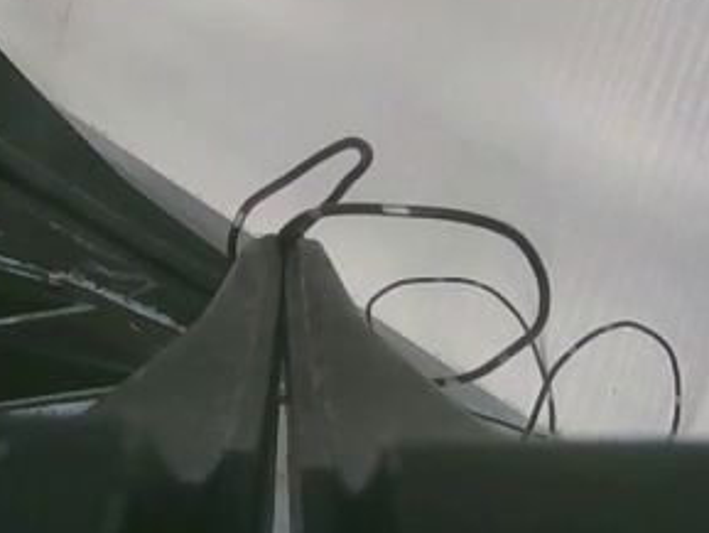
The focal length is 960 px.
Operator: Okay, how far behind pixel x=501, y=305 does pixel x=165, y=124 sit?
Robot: Pixel x=165, y=124 is 0.102 metres farther back.
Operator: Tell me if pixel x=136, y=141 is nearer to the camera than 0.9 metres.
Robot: yes
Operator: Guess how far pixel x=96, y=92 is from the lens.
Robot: Estimated at 0.455 metres.
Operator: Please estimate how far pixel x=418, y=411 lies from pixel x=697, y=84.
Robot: 0.219 metres
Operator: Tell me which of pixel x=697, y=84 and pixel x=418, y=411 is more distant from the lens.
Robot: Pixel x=697, y=84.
